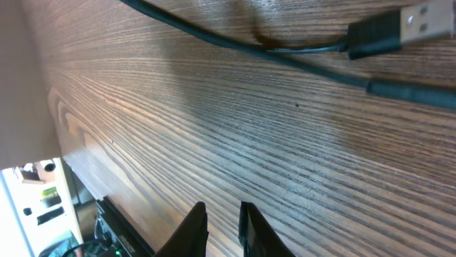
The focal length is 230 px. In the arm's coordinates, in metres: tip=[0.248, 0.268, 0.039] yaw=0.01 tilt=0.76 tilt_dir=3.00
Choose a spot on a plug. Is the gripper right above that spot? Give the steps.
Plug: pixel (422, 21)
Where the gripper would land: (288, 169)
Offset right in the picture ≈ 0.045 m
Offset up in the picture ≈ 0.073 m
Picture right, in the arm's axes = (cos(yaw), sin(yaw)) = (cos(0.01), sin(0.01)) = (1.000, 0.010)
Picture up, in the arm's axes = (-sin(yaw), cos(yaw)) = (-0.010, 1.000)
Move = offset right * picture right + offset up * picture up = 0.045 * (1.000, 0.010) + 0.073 * (-0.010, 1.000) = (0.044, 0.073) m
Target = tip + move = (0.248, 0.268) + (0.044, 0.073) = (0.292, 0.341) m
Length of the move = sqrt(0.044^2 + 0.073^2) = 0.085 m
Lined up (within 0.02 m)? 0.085 >= 0.02, so no
